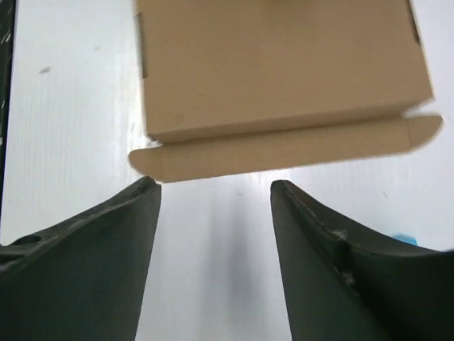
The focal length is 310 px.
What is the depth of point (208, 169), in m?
0.246
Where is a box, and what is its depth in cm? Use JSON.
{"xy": [272, 57], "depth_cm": 21.9}
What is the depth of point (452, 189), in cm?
24.3
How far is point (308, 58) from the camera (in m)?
0.219
